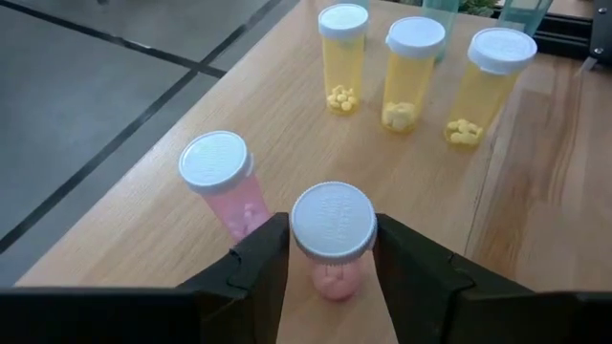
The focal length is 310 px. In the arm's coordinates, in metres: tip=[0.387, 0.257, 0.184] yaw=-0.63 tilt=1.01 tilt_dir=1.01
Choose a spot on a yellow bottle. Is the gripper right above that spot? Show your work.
Yellow bottle: pixel (342, 18)
Spot straight below the gripper: (336, 228)
Error right in the picture ≈ 0.011 m
Error up in the picture ≈ 0.113 m
Picture right, in the arm's axes = (cos(yaw), sin(yaw)) = (cos(-0.63), sin(-0.63)) = (0.808, -0.589)
Picture up, in the arm's axes = (-sin(yaw), cos(yaw)) = (0.589, 0.808)
Move = error right × picture right + error up × picture up = 0.011 × (0.808, -0.589) + 0.113 × (0.589, 0.808) = (0.075, 0.085) m
Target = tip + move = (0.387, 0.257) + (0.075, 0.085) = (0.462, 0.342) m
Length of the move = √(0.075² + 0.085²) = 0.113 m
Lined up (within 0.02 m)? 0.113 ≥ 0.02, so no
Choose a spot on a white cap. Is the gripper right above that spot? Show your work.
White cap: pixel (332, 213)
Spot straight below the gripper: (336, 228)
Error right in the picture ≈ -0.001 m
Error up in the picture ≈ -0.003 m
Picture right, in the arm's axes = (cos(yaw), sin(yaw)) = (cos(-0.63), sin(-0.63)) = (0.808, -0.589)
Picture up, in the arm's axes = (-sin(yaw), cos(yaw)) = (0.589, 0.808)
Move = error right × picture right + error up × picture up = -0.001 × (0.808, -0.589) + (-0.003) × (0.589, 0.808) = (-0.003, -0.002) m
Target = tip + move = (0.387, 0.257) + (-0.003, -0.002) = (0.384, 0.255) m
Length of the move = √((-0.003)² + (-0.002)²) = 0.004 m
Lined up (within 0.02 m)? 0.004 < 0.02, so yes
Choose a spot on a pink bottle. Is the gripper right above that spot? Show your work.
Pink bottle: pixel (215, 163)
Spot straight below the gripper: (336, 228)
Error right in the picture ≈ -0.043 m
Error up in the picture ≈ 0.021 m
Picture right, in the arm's axes = (cos(yaw), sin(yaw)) = (cos(-0.63), sin(-0.63)) = (0.808, -0.589)
Picture up, in the arm's axes = (-sin(yaw), cos(yaw)) = (0.589, 0.808)
Move = error right × picture right + error up × picture up = -0.043 × (0.808, -0.589) + 0.021 × (0.589, 0.808) = (-0.022, 0.042) m
Target = tip + move = (0.387, 0.257) + (-0.022, 0.042) = (0.365, 0.299) m
Length of the move = √((-0.022)² + 0.042²) = 0.047 m
Lined up (within 0.02 m)? 0.047 ≥ 0.02, so no
